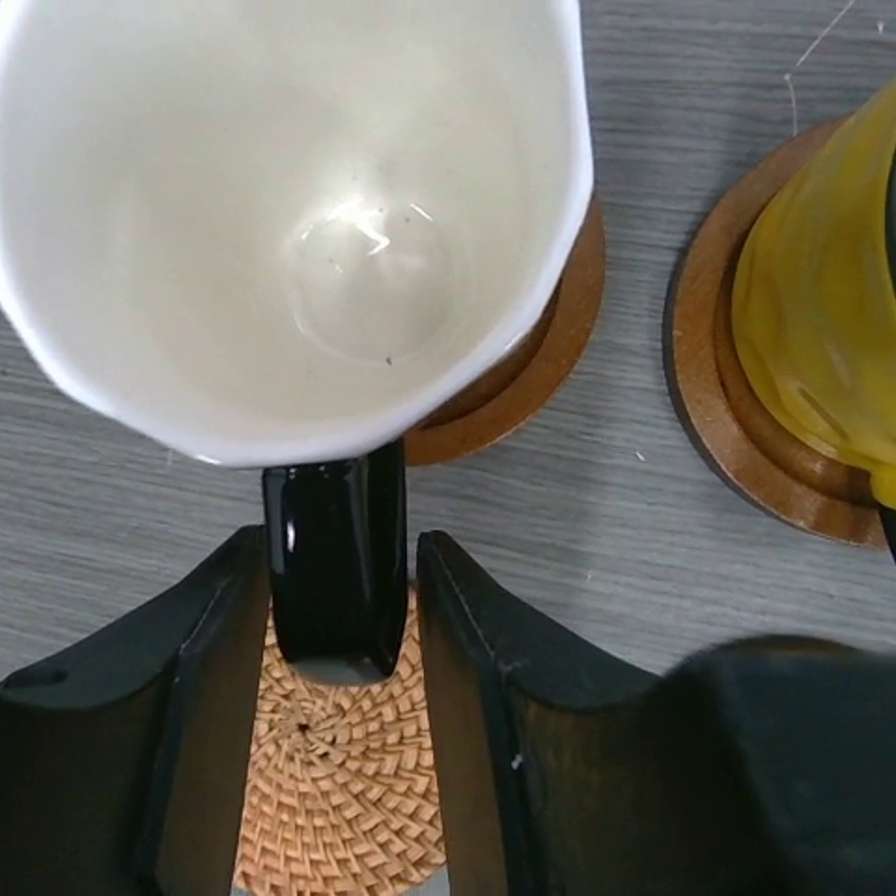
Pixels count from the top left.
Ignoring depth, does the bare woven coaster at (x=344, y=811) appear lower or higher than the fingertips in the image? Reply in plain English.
In the image, the bare woven coaster at (x=344, y=811) appears lower than the fingertips.
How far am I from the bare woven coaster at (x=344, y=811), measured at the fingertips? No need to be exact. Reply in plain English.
The separation between the fingertips and the bare woven coaster at (x=344, y=811) measures 4 in.
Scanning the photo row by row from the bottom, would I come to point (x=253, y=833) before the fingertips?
Yes.
